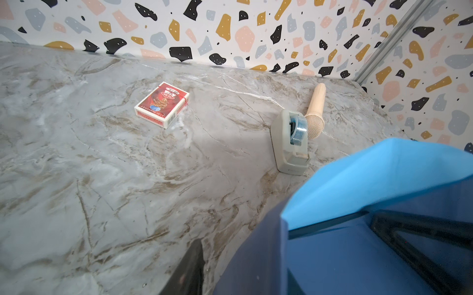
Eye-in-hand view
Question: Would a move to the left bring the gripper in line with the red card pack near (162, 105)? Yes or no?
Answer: yes

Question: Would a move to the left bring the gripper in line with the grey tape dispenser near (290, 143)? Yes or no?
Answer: no

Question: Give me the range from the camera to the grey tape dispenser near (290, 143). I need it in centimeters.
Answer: 30.5 cm

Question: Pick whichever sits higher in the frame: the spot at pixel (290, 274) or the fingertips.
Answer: the fingertips

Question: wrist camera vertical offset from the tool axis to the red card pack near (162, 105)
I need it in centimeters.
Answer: up: 3.0 cm

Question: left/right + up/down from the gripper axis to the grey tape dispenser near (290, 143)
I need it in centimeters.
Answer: right: 11.0 cm / down: 3.0 cm

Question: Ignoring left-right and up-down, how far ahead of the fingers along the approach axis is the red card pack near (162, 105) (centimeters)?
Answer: 24.8 cm

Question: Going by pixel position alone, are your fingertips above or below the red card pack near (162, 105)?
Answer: below

